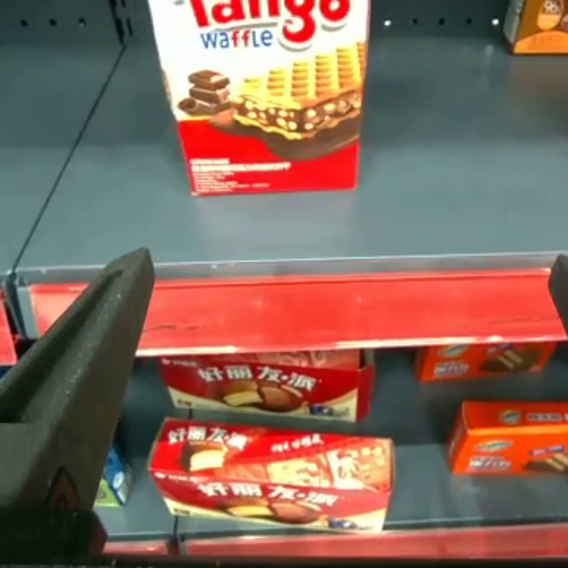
Estimate the camera-relative 3D coordinates of the cup noodle. Units: mm. Axes: x right, y down, z forward.
(-13, 112, 574)
